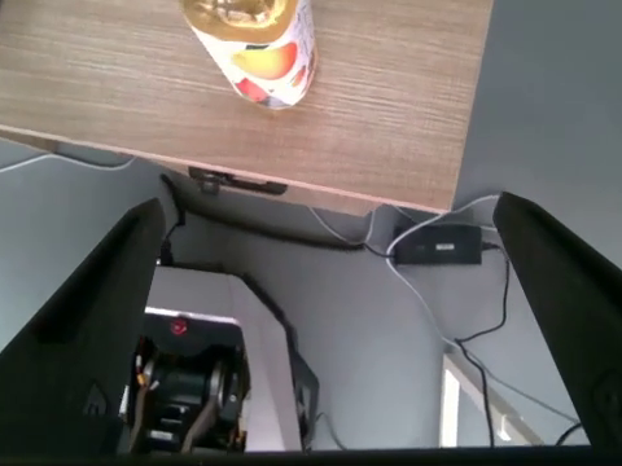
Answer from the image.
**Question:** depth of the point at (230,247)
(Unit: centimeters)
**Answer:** 107.8 cm.

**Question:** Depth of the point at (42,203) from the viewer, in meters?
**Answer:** 1.105 m.

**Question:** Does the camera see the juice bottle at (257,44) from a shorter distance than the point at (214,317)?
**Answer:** Yes.

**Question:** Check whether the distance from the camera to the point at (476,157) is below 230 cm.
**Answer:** Yes.

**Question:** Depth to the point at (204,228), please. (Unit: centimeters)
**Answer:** 108.1 cm.

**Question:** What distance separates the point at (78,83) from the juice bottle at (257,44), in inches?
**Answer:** 8.7 in.

